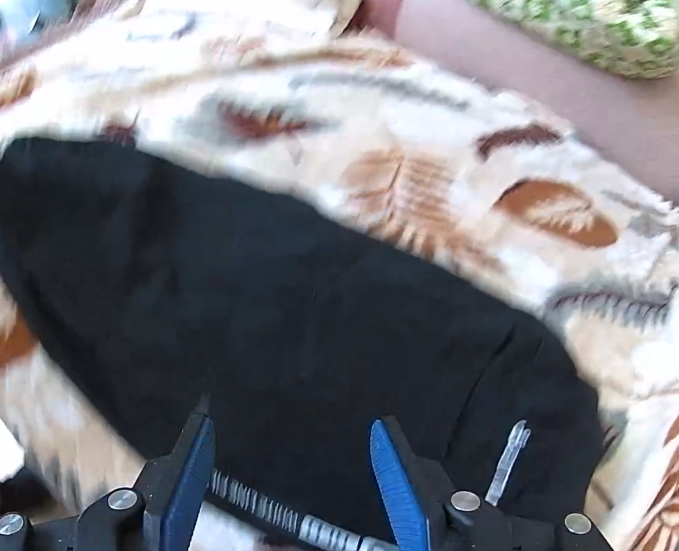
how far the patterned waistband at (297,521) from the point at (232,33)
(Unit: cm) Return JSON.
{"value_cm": 64.8}
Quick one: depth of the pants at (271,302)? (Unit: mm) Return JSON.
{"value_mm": 229}
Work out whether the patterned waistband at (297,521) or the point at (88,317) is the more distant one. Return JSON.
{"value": "point at (88,317)"}
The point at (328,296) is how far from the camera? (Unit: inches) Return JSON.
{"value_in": 9.2}
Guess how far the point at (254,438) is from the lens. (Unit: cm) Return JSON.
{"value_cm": 18.7}
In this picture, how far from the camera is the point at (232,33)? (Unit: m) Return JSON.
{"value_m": 0.534}
